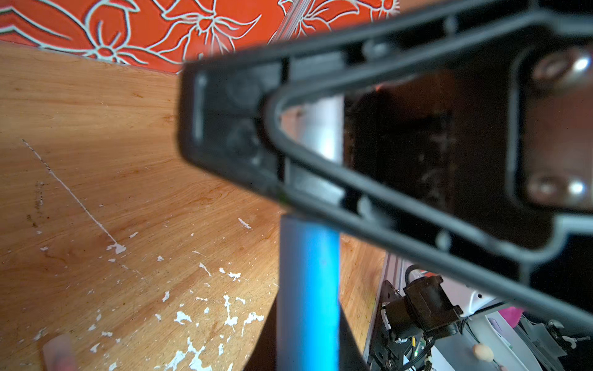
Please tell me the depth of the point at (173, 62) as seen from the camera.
55 cm
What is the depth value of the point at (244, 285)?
31 cm
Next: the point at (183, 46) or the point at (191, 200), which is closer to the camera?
the point at (191, 200)
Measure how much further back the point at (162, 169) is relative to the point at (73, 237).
12 cm
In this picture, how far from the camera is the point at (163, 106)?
44 cm
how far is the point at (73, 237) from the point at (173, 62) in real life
48 cm
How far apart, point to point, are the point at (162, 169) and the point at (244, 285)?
22 cm
